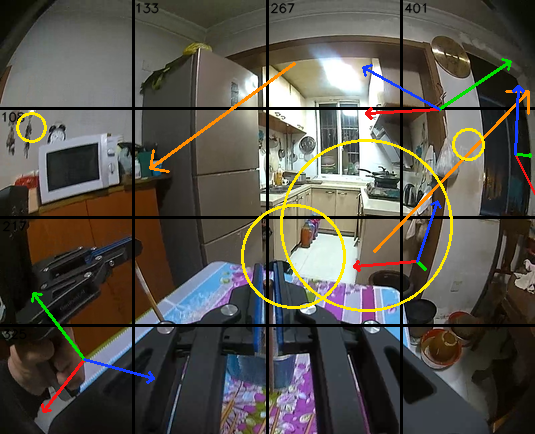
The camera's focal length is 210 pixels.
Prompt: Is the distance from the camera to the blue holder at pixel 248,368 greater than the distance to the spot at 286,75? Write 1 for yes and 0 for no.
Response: 0

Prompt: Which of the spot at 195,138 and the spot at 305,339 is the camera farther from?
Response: the spot at 195,138

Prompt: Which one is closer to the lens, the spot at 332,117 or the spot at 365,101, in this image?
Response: the spot at 365,101

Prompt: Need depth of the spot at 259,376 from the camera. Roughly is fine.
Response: 31 cm

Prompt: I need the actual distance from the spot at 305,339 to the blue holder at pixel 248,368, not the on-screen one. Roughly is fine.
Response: 34 cm

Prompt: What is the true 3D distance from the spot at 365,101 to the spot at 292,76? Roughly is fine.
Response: 141 cm

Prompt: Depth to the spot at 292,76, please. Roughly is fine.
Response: 222 cm

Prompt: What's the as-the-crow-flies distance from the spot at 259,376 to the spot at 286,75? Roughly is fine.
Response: 287 cm

